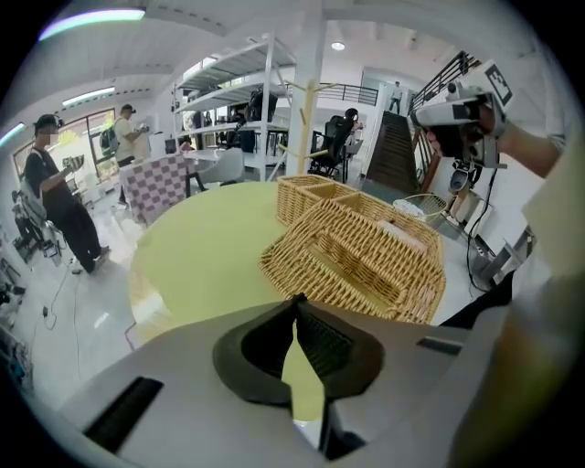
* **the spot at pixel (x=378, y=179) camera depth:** 113.1 inches
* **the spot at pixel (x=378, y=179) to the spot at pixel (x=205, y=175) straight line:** 135.9 inches
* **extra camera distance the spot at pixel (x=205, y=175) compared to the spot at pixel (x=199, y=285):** 33.1 inches
